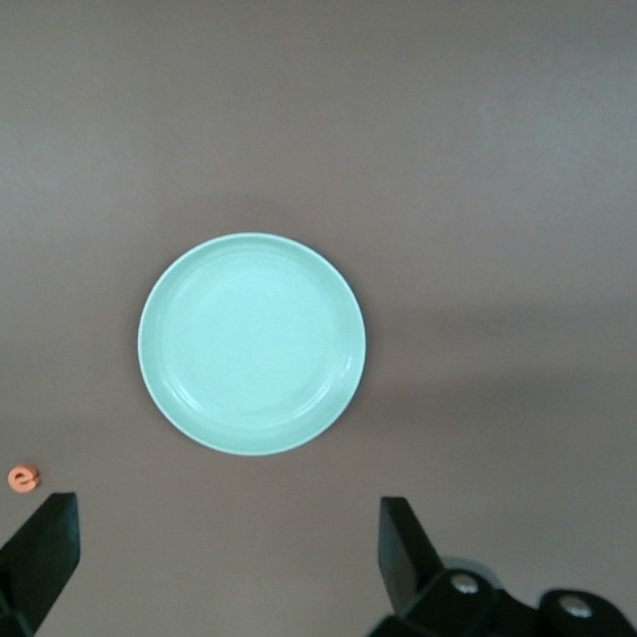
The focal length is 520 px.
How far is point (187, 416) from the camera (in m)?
0.47
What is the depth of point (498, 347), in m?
0.47
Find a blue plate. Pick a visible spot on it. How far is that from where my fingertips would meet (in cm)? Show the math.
Where the fingertips would meet: pixel (233, 507), depth ≈ 16.4 cm
Blue plate: pixel (251, 339), depth ≈ 46.7 cm
Ahead = object depth - fingertip depth = 46.7 - 16.4 = 30.3 cm
Right of the fingertips ≈ -0.4 cm
Down from the fingertips ≈ -4.3 cm
Total distance = sqrt(ahead^2 + right^2 + down^2) = sqrt(30.3^2 + (-0.4)^2 + (-4.3)^2) = 30.6 cm
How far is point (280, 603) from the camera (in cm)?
52.1
